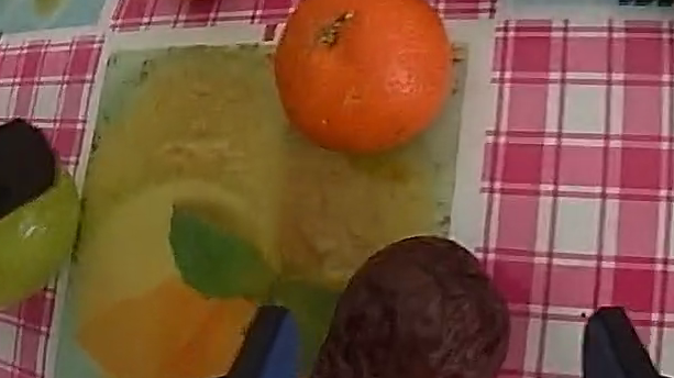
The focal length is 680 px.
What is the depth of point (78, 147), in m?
0.184
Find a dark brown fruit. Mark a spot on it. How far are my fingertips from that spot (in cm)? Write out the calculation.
Where the fingertips would meet: pixel (441, 335), depth ≈ 12.9 cm
Dark brown fruit: pixel (417, 329), depth ≈ 11.8 cm
Forward = object depth - fingertip depth = 11.8 - 12.9 = -1.1 cm
Right of the fingertips ≈ -0.4 cm
Down from the fingertips ≈ -0.5 cm
Distance = √(forward² + right² + down²) = √((-1.1)² + (-0.4)² + (-0.5)²) = 1.3 cm
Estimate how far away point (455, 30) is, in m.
0.162
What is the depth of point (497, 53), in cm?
15.7
